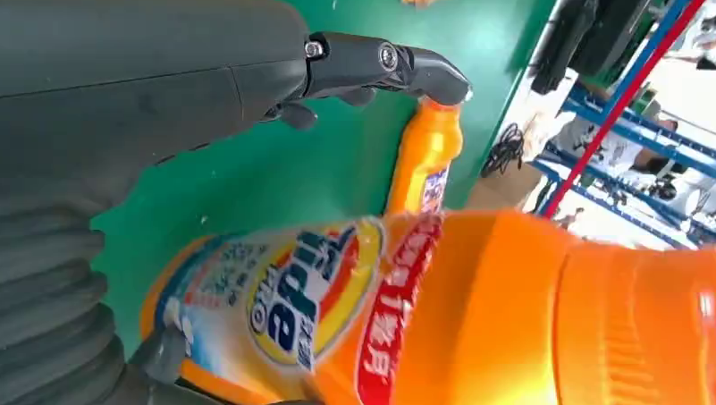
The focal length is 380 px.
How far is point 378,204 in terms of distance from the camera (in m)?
0.521

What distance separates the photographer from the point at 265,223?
0.358m

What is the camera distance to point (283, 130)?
31.0 centimetres

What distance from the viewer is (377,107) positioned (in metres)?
0.391

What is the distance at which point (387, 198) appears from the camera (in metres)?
0.524

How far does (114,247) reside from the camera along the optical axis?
0.816 feet

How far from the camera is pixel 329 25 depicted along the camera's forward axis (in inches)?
11.18

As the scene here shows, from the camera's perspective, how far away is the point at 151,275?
287mm
